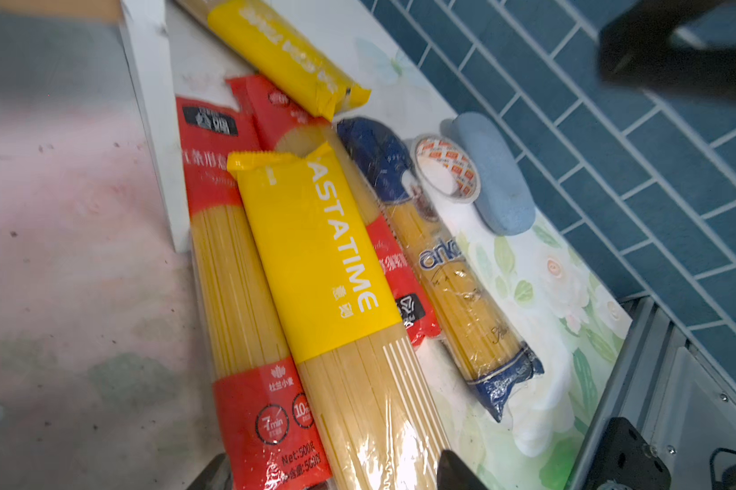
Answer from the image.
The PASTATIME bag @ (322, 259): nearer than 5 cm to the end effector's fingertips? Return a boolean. False
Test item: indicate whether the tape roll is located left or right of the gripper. Right.
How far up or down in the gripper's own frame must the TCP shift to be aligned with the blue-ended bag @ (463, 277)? Down 2.6 cm.
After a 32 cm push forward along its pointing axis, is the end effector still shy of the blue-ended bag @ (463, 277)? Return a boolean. False
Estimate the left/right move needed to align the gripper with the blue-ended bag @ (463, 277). Right 11.4 cm.
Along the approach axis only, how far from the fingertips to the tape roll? 31.6 cm.
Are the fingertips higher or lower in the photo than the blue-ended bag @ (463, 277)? Lower.
